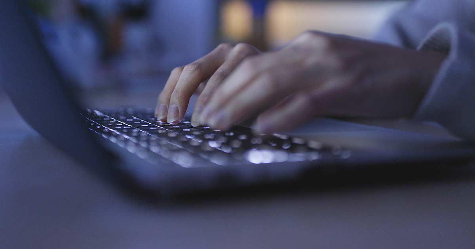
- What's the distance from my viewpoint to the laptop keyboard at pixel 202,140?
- ~12.3 inches.
